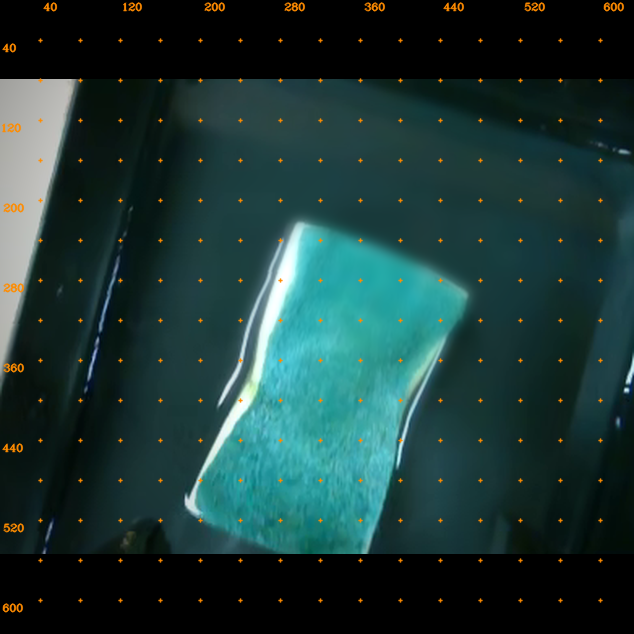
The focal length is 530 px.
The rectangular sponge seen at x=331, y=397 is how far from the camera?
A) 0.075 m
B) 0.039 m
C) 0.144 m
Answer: C
